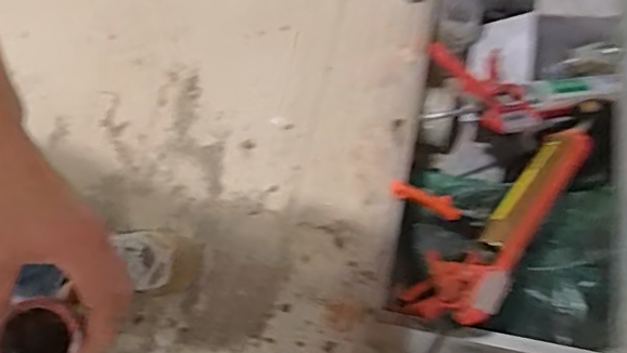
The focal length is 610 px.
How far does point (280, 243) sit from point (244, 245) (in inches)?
2.26

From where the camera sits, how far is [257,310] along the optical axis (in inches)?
36.42

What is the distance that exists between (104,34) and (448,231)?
0.760 meters

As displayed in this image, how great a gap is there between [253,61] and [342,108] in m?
0.204

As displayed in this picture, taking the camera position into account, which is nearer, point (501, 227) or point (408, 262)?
point (501, 227)

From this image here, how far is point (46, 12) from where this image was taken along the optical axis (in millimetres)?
1217

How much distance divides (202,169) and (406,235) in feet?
1.184

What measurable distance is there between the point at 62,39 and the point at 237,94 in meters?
0.370

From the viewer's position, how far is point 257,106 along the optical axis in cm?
109.3

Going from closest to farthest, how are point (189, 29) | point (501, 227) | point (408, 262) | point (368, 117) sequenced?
point (501, 227) < point (408, 262) < point (368, 117) < point (189, 29)

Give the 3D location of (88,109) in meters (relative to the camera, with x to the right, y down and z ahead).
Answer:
(-0.408, -0.121, 1.109)

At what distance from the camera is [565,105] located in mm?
865

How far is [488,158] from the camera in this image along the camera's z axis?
982 mm

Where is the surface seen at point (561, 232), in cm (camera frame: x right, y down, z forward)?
(33.2, 7.5, 82.2)

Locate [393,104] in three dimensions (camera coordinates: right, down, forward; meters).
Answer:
(0.138, -0.125, 1.060)

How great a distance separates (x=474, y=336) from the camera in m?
0.743

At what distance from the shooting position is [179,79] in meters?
1.124

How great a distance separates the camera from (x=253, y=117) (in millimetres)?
1083

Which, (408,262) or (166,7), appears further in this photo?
(166,7)

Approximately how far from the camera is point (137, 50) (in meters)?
1.163

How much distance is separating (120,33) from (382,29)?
19.77 inches

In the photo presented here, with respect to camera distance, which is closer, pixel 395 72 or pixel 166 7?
pixel 395 72

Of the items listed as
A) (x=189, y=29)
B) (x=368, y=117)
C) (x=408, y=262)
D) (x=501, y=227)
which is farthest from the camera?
(x=189, y=29)
